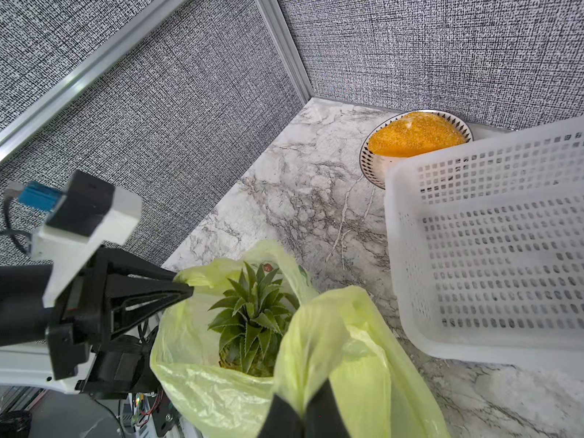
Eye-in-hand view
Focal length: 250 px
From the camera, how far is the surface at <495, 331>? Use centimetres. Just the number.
31.5
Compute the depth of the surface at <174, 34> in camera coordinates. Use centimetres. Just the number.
59.1
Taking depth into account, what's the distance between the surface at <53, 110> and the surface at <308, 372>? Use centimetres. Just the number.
67.5
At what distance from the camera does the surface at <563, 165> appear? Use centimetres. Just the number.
32.6
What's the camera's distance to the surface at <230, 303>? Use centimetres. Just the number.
26.1
